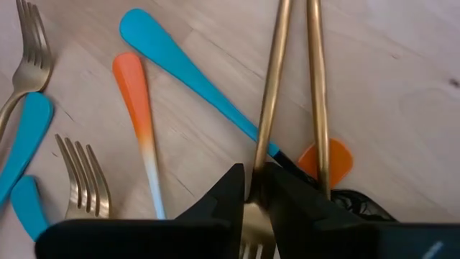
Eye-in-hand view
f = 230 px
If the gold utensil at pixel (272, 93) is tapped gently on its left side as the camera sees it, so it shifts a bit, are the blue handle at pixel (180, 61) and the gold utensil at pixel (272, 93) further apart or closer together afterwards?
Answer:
further apart
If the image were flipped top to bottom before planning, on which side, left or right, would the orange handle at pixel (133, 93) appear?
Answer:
left
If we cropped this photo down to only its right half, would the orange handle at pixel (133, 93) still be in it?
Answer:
no
